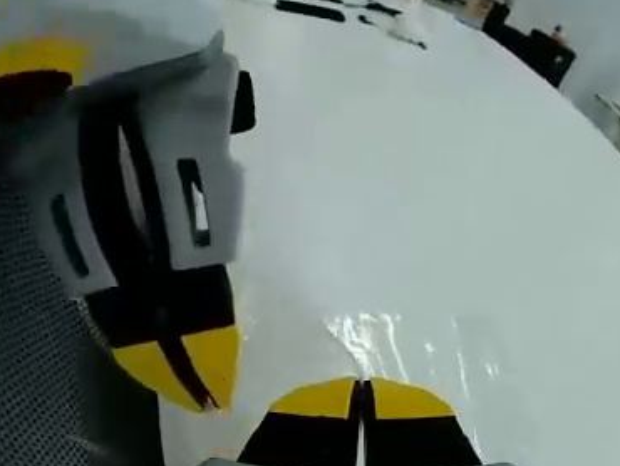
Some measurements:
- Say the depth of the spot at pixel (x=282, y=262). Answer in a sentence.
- The estimated depth of the spot at pixel (x=282, y=262) from the camera is 25.6 centimetres.
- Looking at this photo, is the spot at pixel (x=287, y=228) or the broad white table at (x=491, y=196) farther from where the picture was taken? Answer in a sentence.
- Of the two, the spot at pixel (x=287, y=228) and the broad white table at (x=491, y=196), the farther is the broad white table at (x=491, y=196).
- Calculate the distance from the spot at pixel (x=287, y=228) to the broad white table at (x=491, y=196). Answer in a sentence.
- The 3D distance between the spot at pixel (x=287, y=228) and the broad white table at (x=491, y=196) comes to 25.8 centimetres.
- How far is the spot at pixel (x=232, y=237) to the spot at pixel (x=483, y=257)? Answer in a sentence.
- The distance separating the spot at pixel (x=232, y=237) and the spot at pixel (x=483, y=257) is roughly 27.8 centimetres.
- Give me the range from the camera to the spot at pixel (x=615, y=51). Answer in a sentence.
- The scene depth at the spot at pixel (x=615, y=51) is 146.5 centimetres.
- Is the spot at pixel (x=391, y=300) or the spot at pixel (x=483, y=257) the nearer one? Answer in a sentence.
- Of the two, the spot at pixel (x=391, y=300) and the spot at pixel (x=483, y=257), the one nearest the camera is the spot at pixel (x=391, y=300).
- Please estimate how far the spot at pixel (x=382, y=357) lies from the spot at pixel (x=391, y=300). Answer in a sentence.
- The distance from the spot at pixel (x=382, y=357) to the spot at pixel (x=391, y=300) is 4.8 centimetres.
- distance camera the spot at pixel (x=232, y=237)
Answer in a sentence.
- The spot at pixel (x=232, y=237) is at a depth of 10.6 centimetres.
